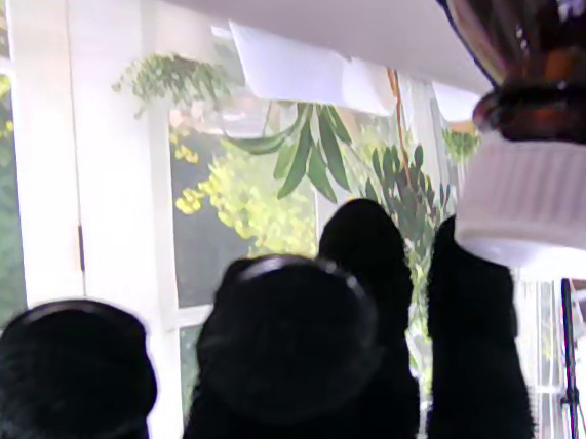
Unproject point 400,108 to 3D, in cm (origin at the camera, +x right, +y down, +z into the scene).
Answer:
(16.1, -16.3, 85.0)

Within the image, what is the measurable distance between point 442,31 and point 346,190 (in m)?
0.22

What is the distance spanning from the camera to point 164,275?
54.4 cm

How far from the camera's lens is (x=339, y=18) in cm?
61.2

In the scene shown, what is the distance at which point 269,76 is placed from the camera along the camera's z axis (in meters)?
0.64

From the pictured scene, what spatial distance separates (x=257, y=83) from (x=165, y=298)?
252 mm

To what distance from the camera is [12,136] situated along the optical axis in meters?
0.45

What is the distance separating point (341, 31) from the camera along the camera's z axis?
0.64 m

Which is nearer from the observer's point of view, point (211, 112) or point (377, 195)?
point (211, 112)

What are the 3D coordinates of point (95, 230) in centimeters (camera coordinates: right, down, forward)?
(-17.2, 1.0, 49.7)

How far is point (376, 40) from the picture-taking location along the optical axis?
678 mm

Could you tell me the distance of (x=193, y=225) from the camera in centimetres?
56.7

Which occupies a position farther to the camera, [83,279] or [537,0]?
[83,279]

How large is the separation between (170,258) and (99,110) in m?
0.15

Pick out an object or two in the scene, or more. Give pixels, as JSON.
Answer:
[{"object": "white cap", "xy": [553, 205]}]

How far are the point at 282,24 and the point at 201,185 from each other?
193mm

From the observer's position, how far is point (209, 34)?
0.58 meters

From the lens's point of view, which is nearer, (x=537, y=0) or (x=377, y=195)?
(x=537, y=0)
